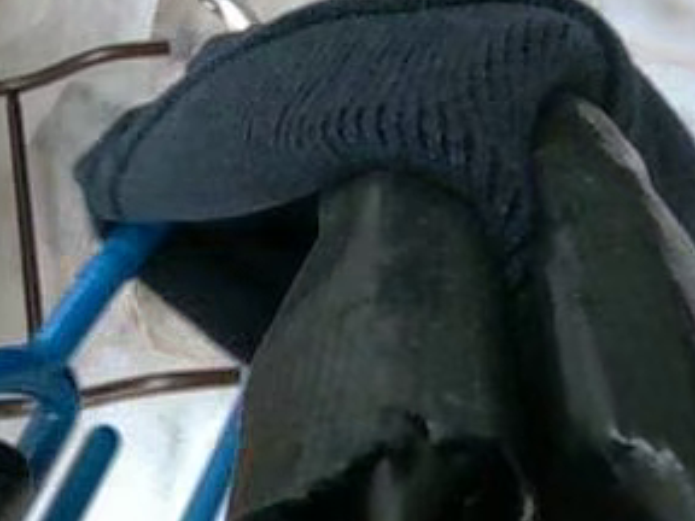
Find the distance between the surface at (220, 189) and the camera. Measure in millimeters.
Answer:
The camera is 105mm from the surface at (220, 189).
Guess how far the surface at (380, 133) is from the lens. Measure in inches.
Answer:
3.1in, roughly.
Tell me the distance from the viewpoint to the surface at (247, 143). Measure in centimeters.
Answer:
9.7cm from the camera.
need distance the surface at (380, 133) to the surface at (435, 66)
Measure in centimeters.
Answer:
My estimate is 0.9cm.
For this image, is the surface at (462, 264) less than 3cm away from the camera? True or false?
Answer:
false
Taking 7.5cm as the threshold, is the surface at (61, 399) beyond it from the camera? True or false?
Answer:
true
